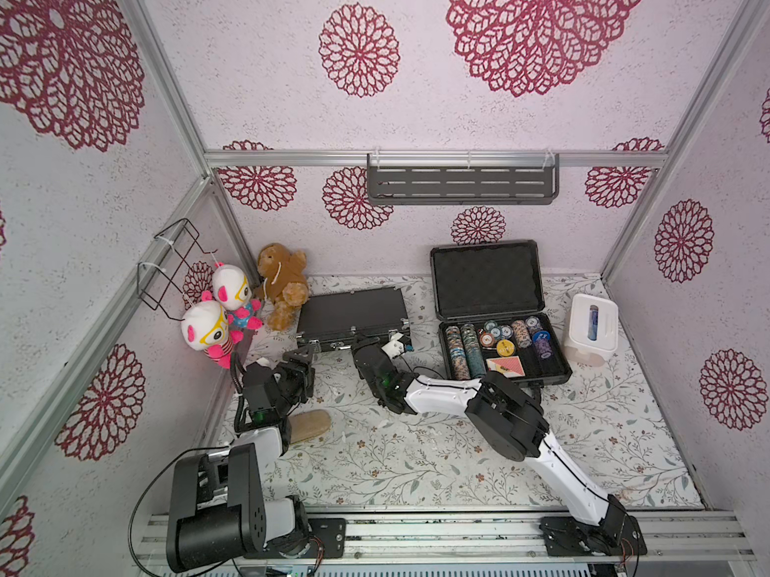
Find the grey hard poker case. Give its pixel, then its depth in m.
(488, 302), 1.088 m
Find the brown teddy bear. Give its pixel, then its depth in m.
(282, 280), 1.112 m
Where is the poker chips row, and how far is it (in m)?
(468, 346), 1.019 m
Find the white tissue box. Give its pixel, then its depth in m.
(593, 324), 1.047 m
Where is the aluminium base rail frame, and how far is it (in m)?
(328, 530), 0.765 m
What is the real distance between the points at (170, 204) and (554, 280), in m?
1.115
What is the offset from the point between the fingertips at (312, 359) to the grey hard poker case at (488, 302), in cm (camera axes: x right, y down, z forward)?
46.8, -14.5, 18.4
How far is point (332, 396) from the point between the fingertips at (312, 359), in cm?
12.7
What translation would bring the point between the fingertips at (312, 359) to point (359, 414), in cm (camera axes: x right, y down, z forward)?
11.1, 14.5, 3.2
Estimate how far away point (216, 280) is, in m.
0.972
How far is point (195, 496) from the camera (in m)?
0.440
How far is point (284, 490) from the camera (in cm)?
82.2
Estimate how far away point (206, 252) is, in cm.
89.3
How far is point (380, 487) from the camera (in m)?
0.826
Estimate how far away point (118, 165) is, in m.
0.694
